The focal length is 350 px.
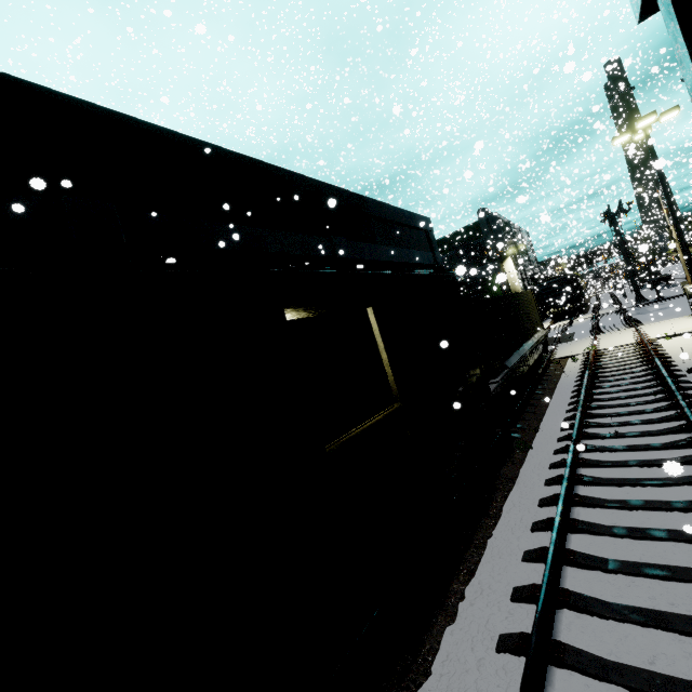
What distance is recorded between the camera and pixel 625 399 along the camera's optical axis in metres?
10.2

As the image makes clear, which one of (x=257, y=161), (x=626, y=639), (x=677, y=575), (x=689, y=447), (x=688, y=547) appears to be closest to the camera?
(x=626, y=639)

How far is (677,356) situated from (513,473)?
1029cm

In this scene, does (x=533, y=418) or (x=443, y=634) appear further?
(x=533, y=418)

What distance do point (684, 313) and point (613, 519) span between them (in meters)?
25.3

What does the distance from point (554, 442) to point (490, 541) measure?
4.09 meters

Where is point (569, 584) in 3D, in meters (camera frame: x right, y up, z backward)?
(2.83, -3.03, -4.39)

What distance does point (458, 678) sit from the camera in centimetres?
375

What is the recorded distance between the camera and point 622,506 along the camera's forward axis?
5.50m

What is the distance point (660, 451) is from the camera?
22.5ft

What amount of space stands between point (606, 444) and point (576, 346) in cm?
1556

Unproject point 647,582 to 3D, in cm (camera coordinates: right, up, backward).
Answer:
(358, -281, -412)

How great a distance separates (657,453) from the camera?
22.4 feet

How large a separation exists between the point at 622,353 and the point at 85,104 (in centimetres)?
2121

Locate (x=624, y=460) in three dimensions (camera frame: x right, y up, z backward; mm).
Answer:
(5576, -2285, -6930)

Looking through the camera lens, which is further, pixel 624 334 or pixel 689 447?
pixel 624 334

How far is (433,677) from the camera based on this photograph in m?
3.89

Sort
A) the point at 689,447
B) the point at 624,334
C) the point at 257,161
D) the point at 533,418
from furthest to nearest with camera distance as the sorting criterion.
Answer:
1. the point at 624,334
2. the point at 257,161
3. the point at 533,418
4. the point at 689,447

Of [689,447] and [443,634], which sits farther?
[689,447]

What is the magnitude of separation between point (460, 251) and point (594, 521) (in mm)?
21852

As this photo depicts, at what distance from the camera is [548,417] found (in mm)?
10812

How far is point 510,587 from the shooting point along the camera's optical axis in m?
4.68

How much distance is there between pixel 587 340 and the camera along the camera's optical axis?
21984 mm
